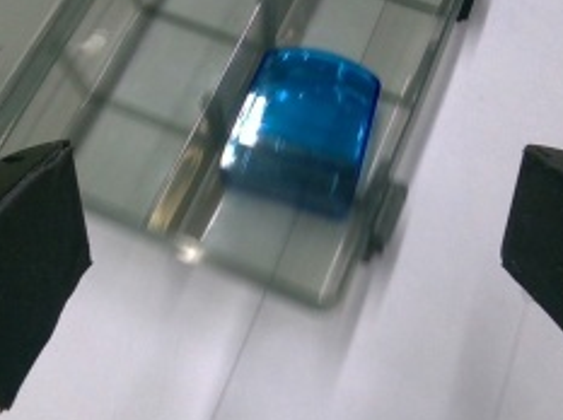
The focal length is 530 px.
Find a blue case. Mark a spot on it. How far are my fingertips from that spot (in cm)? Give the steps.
Where the fingertips would meet: pixel (284, 199), depth ≈ 10.8 cm
Blue case: pixel (293, 150), depth ≈ 19.3 cm
Ahead = object depth − fingertip depth = 19.3 − 10.8 = 8.5 cm
Right of the fingertips ≈ 0.7 cm
Down from the fingertips ≈ -2.2 cm
Distance = √(ahead² + right² + down²) = √(8.5² + 0.7² + (-2.2)²) = 8.8 cm
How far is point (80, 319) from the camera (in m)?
0.201
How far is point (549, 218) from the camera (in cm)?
8.9
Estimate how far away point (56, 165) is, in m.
0.089
